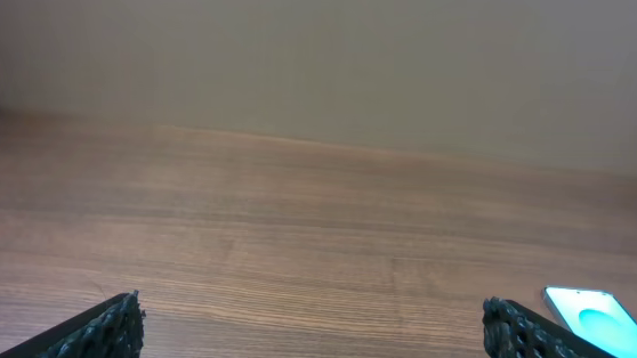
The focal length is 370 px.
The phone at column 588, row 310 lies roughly 360 mm from the fingertips.
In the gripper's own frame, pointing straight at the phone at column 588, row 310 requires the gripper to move down.
